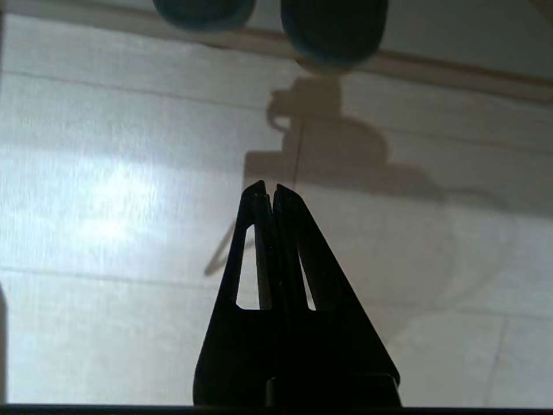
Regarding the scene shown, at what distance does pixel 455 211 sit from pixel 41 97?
0.439 m

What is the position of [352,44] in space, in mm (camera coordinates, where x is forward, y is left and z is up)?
(256, -51, 110)

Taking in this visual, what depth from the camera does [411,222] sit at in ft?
1.356

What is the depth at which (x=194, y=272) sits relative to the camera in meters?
0.386

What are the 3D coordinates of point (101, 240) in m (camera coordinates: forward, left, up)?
(0.366, 0.180, -0.034)

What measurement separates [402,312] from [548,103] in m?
0.268

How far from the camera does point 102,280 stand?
1.224 feet

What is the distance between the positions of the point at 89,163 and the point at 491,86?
0.414 m

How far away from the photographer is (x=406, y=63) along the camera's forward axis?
0.381m

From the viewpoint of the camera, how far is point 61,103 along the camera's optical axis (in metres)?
0.340

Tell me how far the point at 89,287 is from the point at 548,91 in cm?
51.9

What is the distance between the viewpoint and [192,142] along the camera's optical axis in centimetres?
36.5

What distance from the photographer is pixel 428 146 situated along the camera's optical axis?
40.2cm

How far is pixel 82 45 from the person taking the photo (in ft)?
1.100

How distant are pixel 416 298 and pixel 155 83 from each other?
0.359 metres

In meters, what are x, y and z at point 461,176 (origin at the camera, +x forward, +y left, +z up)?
(0.413, -0.195, 0.033)

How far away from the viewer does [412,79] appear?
386 mm

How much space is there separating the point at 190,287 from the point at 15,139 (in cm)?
22.7
